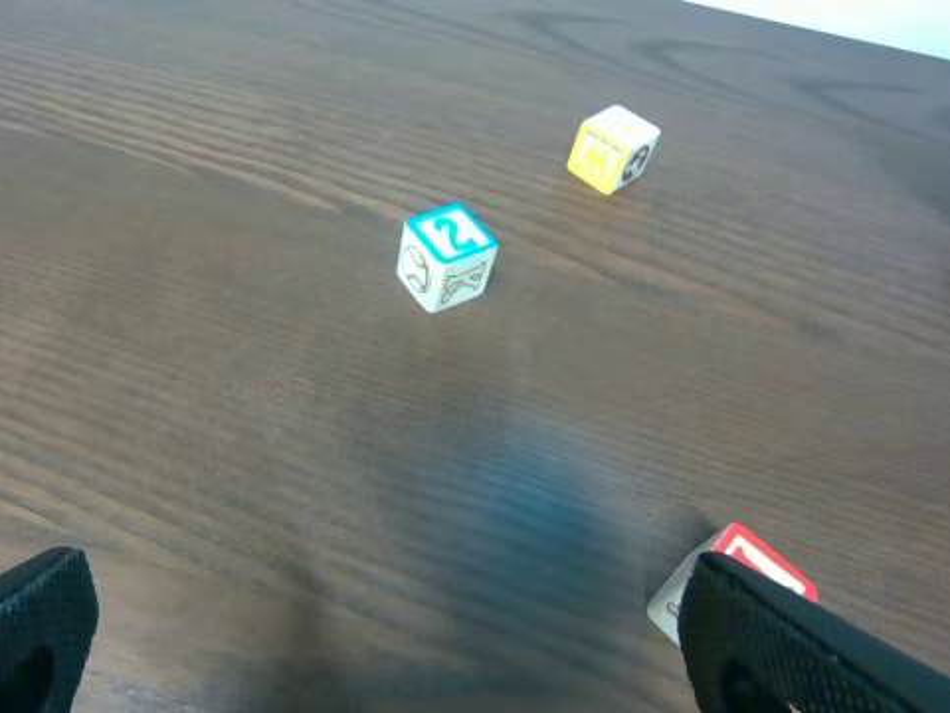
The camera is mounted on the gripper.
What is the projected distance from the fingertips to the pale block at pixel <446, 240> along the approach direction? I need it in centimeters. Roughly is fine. Around 18 cm forward.
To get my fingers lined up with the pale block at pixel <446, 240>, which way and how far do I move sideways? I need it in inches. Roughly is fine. Roughly 1 in right for the pale block at pixel <446, 240>.
